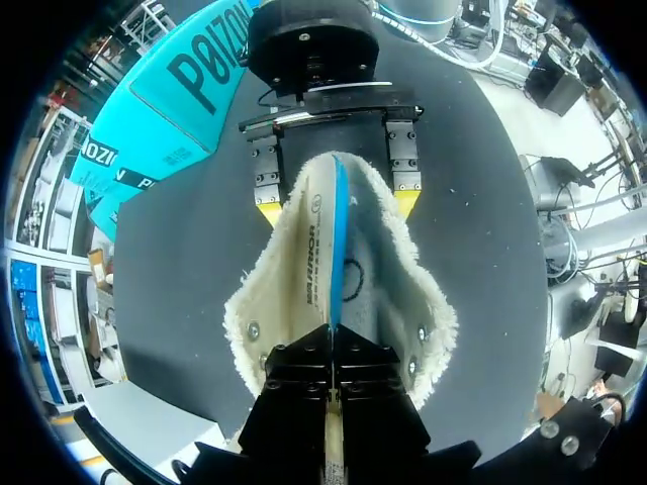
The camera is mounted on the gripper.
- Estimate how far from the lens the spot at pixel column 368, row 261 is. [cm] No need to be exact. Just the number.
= 17
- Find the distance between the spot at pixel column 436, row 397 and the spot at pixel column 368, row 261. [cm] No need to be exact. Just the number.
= 14
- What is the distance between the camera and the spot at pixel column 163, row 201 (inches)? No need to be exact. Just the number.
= 9
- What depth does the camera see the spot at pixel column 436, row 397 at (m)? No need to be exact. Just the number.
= 0.15
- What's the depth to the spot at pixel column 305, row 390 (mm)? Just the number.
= 66
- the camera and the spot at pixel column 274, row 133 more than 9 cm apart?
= yes
